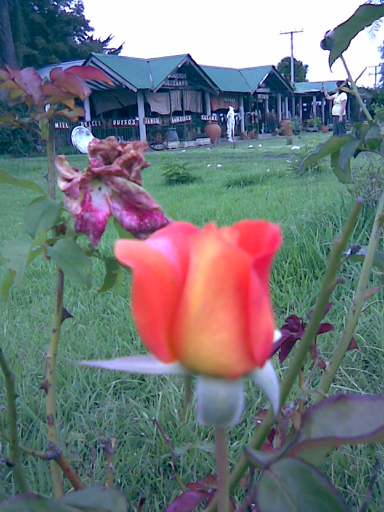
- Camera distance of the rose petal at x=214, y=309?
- 28.5cm
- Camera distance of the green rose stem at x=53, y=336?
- 43.3cm
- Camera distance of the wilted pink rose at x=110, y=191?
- 39.6cm
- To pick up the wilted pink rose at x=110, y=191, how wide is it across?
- 6.3cm
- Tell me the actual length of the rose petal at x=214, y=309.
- 5.4cm
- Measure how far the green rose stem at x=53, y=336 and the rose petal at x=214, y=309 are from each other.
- 17.4cm
